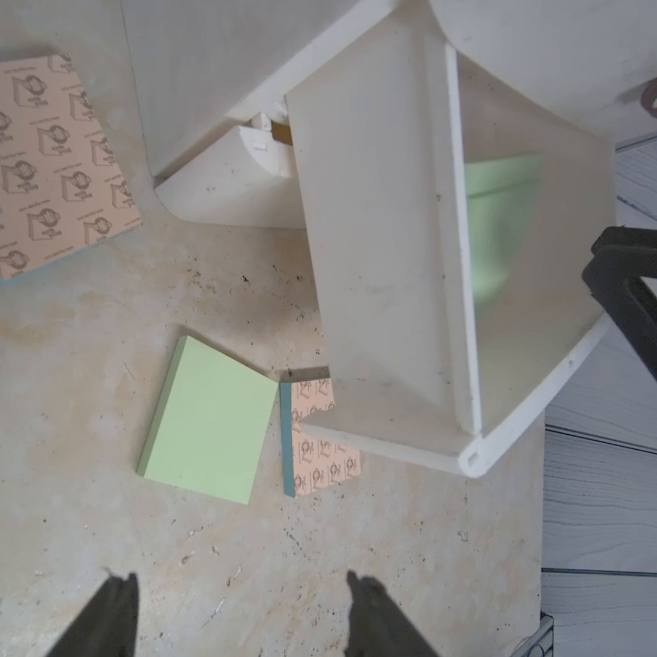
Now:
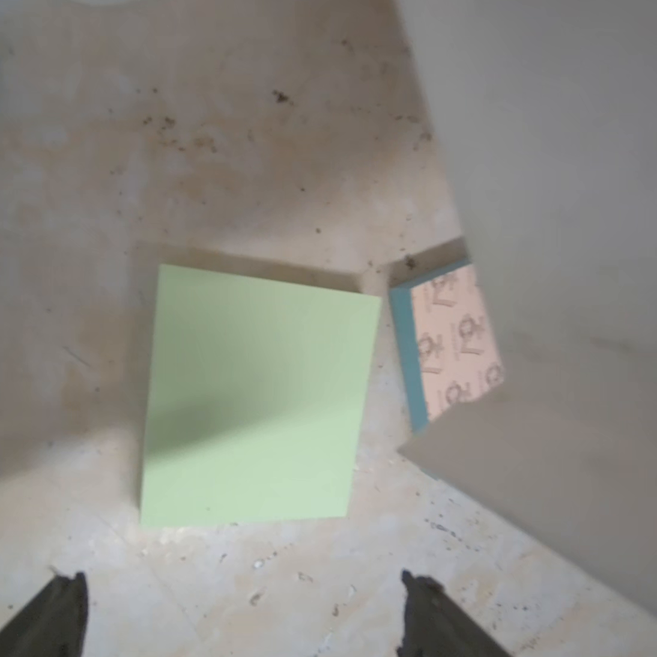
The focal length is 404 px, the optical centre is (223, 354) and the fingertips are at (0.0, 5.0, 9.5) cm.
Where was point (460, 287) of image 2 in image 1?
[312, 389]
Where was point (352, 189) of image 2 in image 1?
[269, 329]
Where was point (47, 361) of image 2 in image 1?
[114, 368]
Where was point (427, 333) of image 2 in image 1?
[296, 409]
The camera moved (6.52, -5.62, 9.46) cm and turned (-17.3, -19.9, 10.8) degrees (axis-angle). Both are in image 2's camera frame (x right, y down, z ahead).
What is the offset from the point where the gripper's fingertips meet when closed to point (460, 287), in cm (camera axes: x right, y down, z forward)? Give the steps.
Same point in image 1: (312, 389)
Lens distortion: small, but non-square pixels can throw off triangulation
Estimated depth ~ 15.0 cm
Right of the camera = (x - centre x) * depth / focal length = (460 - 223) * 15.0 / 404 = 8.8 cm
Down from the camera = (y - centre y) * depth / focal length = (287 - 354) * 15.0 / 404 = -2.5 cm
From the fingertips = (right, down, depth) - fingertips = (8.8, -2.5, 15.0) - (0.0, 5.0, 9.5) = (8.8, -7.5, 5.5) cm
Between the fingers? no
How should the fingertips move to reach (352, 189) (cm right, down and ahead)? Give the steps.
Same point in image 1: (269, 329)
Lens distortion: small
Corrected for the turn = (269, 329) rotated by (17.3, 19.9, -10.8) degrees = (414, 164)
Disparity in x = 414 - 352 = 62 px
Pixels from centre = 414 - 223 = 191 px
Depth = (focal length * move right - pixels from centre * move ahead) / disparity = (404 * 6.52 - 191 * 9.46) / 62 = (2634.08 - 1806.86) / 62 = 827.22 / 62 = 13.3 cm
Right of the camera ~ 4.2 cm
Down from the camera ~ -5.1 cm
From the fingertips = (right, down, depth) - fingertips = (4.2, -5.1, 13.3) - (0.0, 5.0, 9.5) = (4.2, -10.1, 3.8) cm
Between the fingers? no
